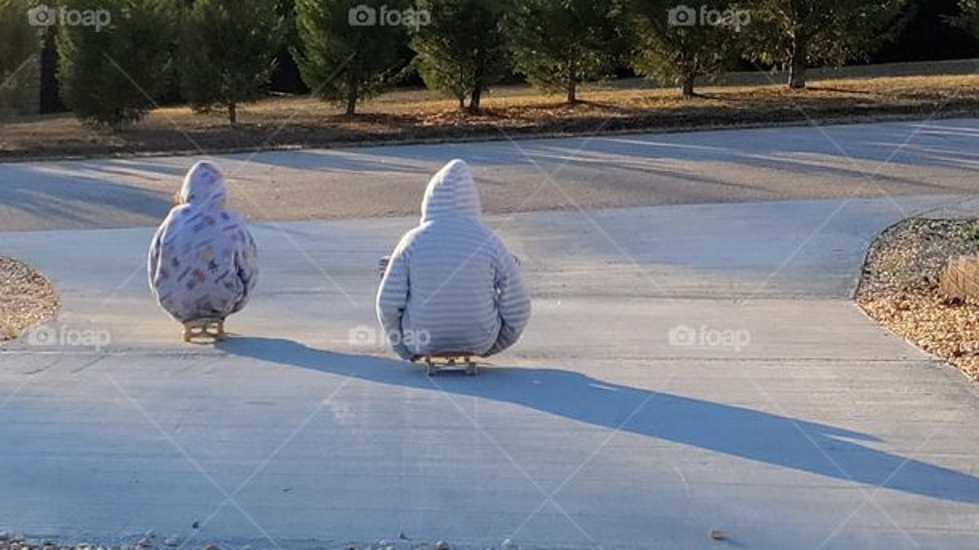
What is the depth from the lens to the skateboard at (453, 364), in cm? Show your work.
Edge pixels: (423, 364), (478, 363)
True size across the view ≈ 30.4 cm
Size in the image = √((478 − 423)² + (364 − 363)²) = 55 px
Focal length ≈ 1630 px
Depth = focal length × true size ÷ size in the image = 1630 × 30.4 ÷ 55 = 900.9 cm
